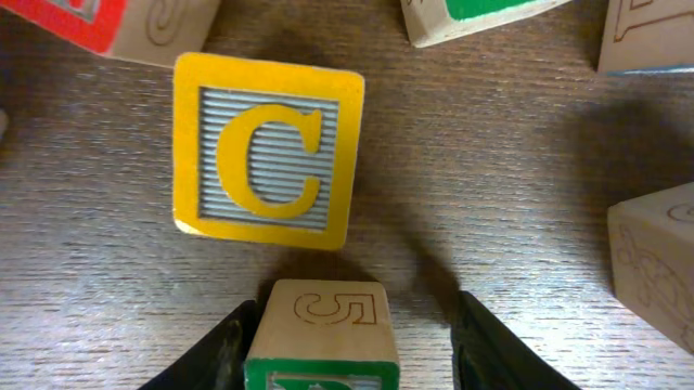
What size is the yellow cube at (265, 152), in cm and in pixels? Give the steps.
Real size: about 3.1 cm
Opposite edges: (173, 141), (355, 163)
Size in the image = sqrt((355 - 173)^2 + (163 - 141)^2) = 183 px
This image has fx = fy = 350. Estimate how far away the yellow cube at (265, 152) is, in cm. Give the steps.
Depth = focal length * real size / size in the image = 350 * 3.1 / 183 = 5.9 cm
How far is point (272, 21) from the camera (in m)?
0.085
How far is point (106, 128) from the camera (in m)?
0.092
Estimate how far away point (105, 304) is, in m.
0.104
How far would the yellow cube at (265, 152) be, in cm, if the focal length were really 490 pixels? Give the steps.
Depth = focal length * real size / size in the image = 490 * 3.1 / 183 = 8.3 cm
